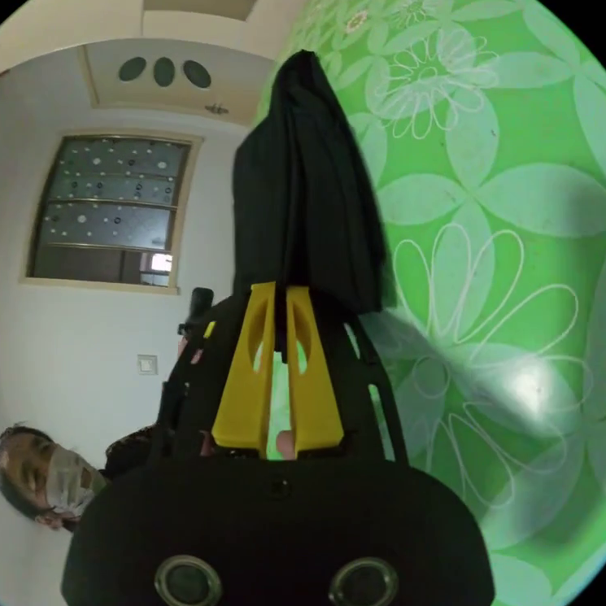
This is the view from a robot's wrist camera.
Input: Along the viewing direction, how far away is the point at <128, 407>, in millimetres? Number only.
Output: 1548
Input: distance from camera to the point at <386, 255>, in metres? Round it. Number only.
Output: 0.16
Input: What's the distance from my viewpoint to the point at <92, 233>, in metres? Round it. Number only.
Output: 1.41
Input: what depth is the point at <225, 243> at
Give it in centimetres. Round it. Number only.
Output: 196
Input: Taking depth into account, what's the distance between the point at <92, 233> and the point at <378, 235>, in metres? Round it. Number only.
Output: 2.32
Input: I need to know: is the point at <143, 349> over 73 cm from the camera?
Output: yes
